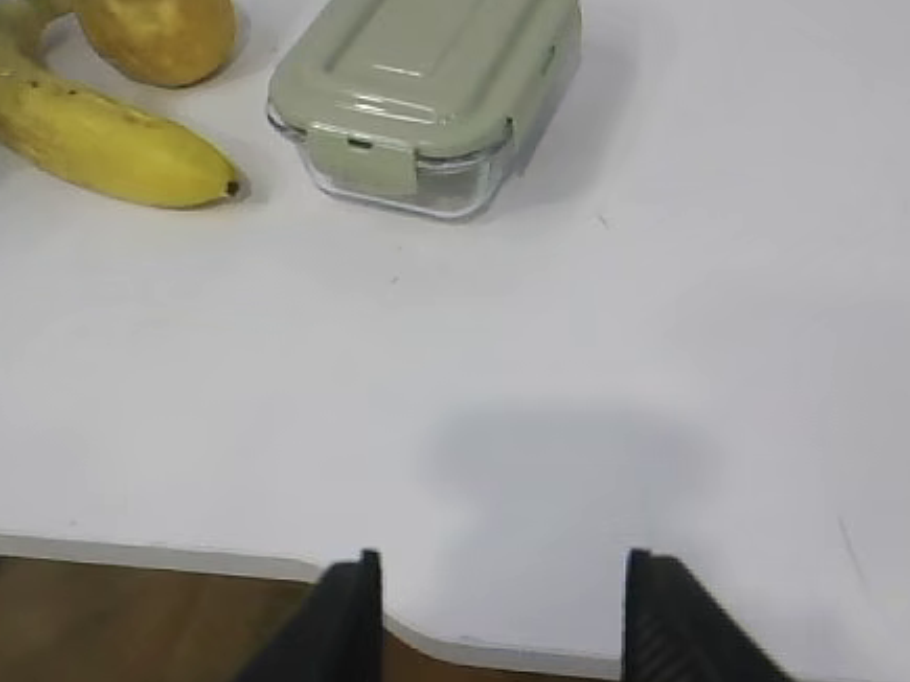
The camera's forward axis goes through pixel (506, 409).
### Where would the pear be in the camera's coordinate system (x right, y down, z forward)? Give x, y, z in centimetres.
(-15.9, -17.9, 47.1)

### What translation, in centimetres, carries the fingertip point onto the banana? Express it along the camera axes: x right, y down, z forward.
(-18.3, -14.8, 32.0)

